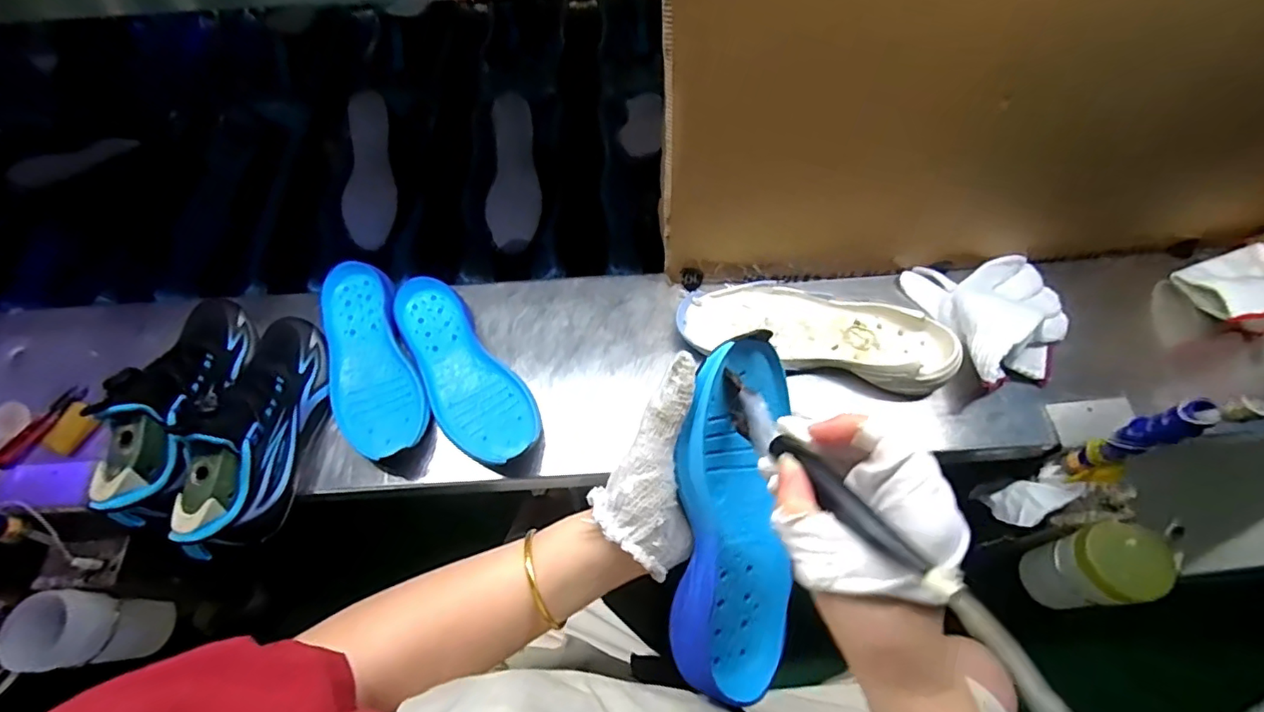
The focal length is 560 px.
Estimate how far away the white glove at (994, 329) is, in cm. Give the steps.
Opposite edges: (900, 274), (1045, 379)
True size ~ 19.6 cm
Size in pixels = sqrt((1045 - 900)**2 + (379 - 274)**2) = 179 px
Distance from the camera = focal length * true size / size in pixels = 560 * 19.6 / 179 = 61.3 cm
